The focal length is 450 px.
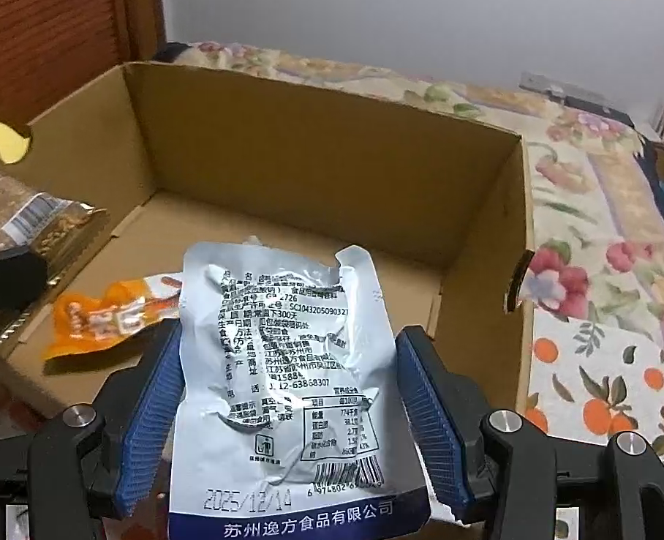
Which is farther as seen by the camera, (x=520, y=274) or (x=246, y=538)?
(x=520, y=274)

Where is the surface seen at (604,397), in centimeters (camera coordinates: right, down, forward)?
(19.3, 9.5, 26.8)

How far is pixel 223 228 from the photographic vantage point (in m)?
0.358

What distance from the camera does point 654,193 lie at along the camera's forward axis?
923 mm

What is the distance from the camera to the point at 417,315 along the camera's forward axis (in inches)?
12.24

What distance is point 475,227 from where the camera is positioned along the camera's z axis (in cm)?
29.4

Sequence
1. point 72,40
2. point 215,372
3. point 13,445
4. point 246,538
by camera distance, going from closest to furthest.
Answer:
point 13,445
point 246,538
point 215,372
point 72,40

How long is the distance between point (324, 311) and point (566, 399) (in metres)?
0.233

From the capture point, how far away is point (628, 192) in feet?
2.999

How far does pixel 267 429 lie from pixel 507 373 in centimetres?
9.4

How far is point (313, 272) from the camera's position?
0.128 meters

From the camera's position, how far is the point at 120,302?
0.900 ft

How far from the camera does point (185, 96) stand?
310 millimetres

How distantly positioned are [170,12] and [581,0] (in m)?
2.001

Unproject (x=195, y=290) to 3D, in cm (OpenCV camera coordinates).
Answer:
(-3.7, 0.6, 11.8)

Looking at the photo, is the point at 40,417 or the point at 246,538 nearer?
the point at 246,538

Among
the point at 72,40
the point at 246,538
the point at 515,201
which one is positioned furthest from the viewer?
the point at 72,40

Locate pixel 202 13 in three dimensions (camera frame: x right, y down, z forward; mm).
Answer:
(-640, -1280, 1928)

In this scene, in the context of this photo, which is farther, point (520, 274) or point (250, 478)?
point (520, 274)

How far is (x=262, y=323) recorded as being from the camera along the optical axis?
0.375ft

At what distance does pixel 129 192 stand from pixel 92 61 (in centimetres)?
90.2

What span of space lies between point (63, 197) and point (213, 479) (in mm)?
271

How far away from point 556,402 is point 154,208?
0.353 m
